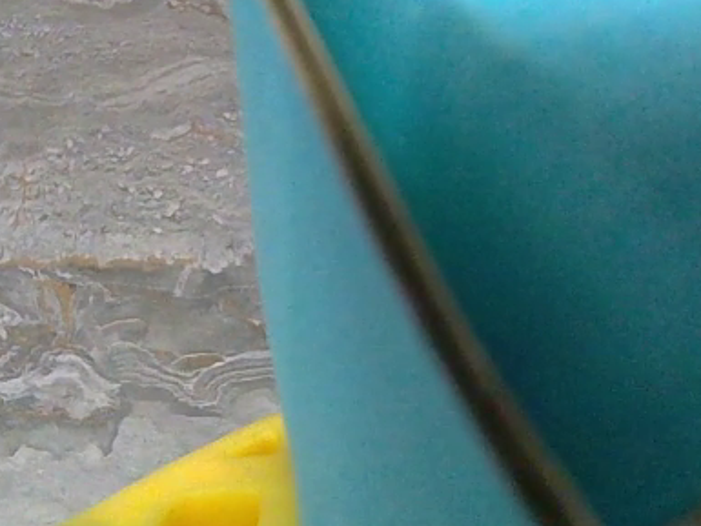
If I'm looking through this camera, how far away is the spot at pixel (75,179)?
257 mm
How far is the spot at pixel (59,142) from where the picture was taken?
258 mm
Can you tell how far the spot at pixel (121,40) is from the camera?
266 mm
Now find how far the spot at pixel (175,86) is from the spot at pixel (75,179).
51 mm
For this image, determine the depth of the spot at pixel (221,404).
253 mm
